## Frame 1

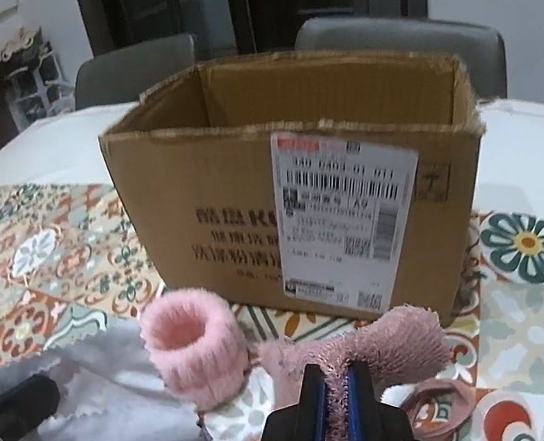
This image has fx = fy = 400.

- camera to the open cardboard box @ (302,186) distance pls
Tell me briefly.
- I'd estimate 21.0 cm.
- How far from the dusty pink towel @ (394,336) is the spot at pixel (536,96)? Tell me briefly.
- Roughly 143.8 cm.
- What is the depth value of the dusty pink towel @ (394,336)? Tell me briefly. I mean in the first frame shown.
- That's 11.9 cm.
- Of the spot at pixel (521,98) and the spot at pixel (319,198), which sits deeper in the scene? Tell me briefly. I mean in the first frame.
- Farther: the spot at pixel (521,98)
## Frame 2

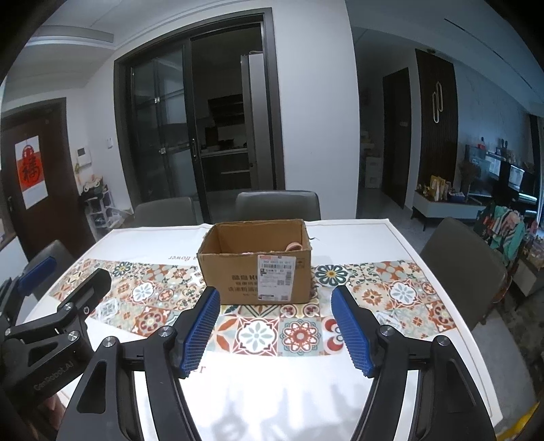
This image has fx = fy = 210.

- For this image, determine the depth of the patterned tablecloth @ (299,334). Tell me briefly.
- Somewhere near 38.9 cm.
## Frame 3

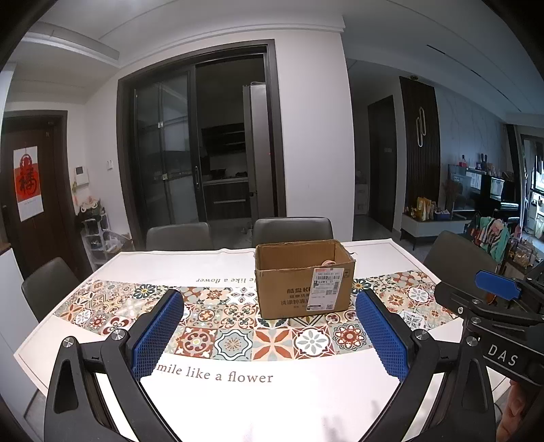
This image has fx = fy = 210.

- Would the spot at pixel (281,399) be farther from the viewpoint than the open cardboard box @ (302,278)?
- No
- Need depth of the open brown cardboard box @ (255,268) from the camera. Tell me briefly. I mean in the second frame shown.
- Somewhere near 41.2 cm.
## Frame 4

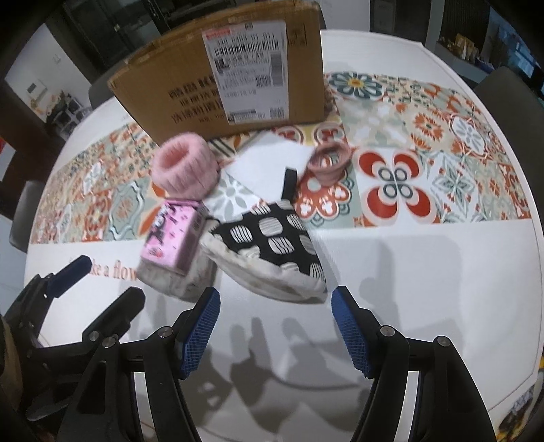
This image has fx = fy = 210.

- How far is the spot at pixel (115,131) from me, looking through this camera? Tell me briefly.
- Roughly 35.5 cm.
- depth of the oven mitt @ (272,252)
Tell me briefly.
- Estimated at 14.2 cm.
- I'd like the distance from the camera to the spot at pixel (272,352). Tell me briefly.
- Its depth is about 16.6 cm.
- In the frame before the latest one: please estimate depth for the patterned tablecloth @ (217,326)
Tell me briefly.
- Looks like 48.0 cm.
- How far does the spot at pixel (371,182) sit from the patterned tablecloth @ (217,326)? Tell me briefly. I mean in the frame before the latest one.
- Roughly 372.6 cm.
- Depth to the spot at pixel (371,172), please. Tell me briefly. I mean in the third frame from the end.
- Depth: 331.0 cm.
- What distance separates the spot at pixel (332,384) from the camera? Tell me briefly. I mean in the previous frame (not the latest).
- Its depth is about 30.6 cm.
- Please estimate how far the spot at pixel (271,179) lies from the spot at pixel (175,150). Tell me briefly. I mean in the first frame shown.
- Around 5.9 cm, point to point.
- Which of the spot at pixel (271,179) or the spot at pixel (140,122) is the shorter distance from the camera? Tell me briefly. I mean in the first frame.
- I'd say the spot at pixel (271,179).
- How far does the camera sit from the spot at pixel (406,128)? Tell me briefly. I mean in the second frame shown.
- That's 220.4 cm.
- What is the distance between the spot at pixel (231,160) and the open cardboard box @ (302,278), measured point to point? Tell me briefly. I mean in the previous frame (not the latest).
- approx 355.8 cm
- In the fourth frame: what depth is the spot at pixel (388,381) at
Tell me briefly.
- The camera is 4.9 cm from the spot at pixel (388,381).
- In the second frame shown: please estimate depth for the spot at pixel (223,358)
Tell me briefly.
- Roughly 34.6 cm from the viewpoint.
